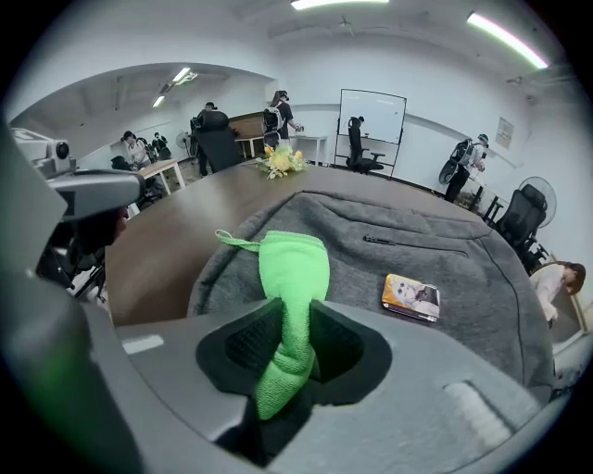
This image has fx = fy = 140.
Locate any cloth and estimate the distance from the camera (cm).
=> <295, 263>, 10.9 centimetres
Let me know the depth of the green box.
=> not found
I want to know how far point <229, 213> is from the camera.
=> 30.6 centimetres
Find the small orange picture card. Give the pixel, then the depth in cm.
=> <410, 297>, 11.8 centimetres
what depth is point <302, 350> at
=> 8.6 centimetres
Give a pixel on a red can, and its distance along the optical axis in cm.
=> not in the image
